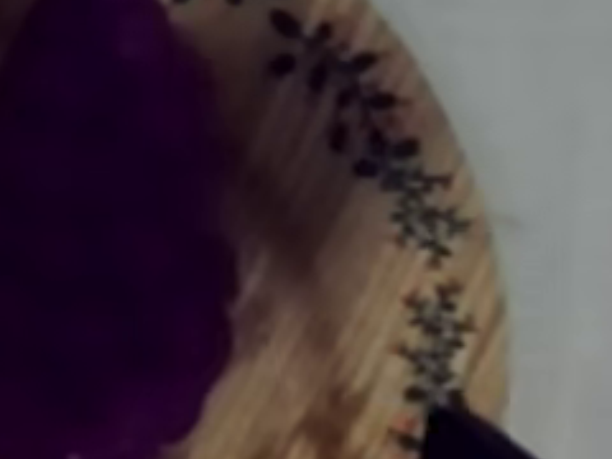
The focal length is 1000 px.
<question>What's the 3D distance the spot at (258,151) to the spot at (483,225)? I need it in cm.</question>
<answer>Around 6.3 centimeters.</answer>
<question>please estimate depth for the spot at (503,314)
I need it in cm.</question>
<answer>Around 25.9 centimeters.</answer>
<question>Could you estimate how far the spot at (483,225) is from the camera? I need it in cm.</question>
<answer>Around 25.2 centimeters.</answer>
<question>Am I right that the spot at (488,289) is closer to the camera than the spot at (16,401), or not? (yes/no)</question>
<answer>No.</answer>
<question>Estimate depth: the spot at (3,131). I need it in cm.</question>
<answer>Around 18.4 centimeters.</answer>
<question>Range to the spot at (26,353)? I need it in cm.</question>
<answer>Around 17.9 centimeters.</answer>
